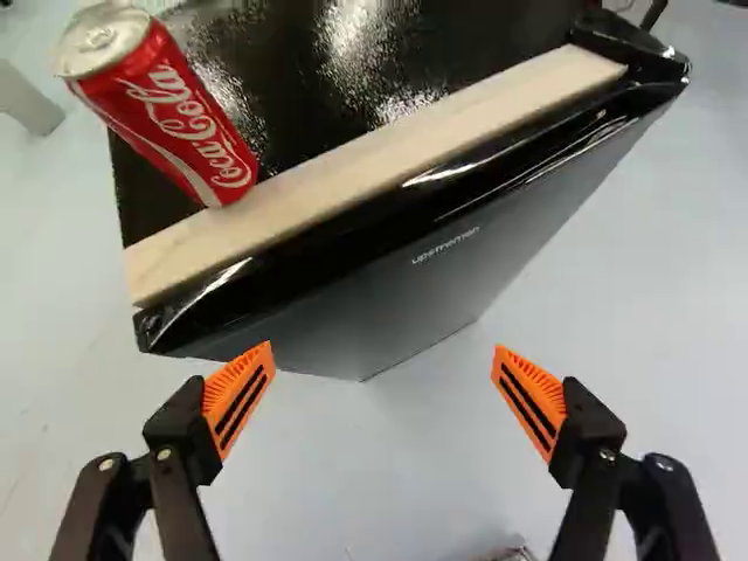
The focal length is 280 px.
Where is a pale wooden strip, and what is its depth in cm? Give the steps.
Pixel: (375, 151)
Edges: (126, 281), (604, 57)
Size in the image = sqrt((604 - 126)**2 + (281 - 57)**2) = 528 px
Actual size ~ 43.9 cm
Depth = focal length * actual size / size in the image = 280 * 43.9 / 528 = 23.3 cm
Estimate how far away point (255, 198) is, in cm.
22.9
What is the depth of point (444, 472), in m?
0.829
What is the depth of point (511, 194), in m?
0.237
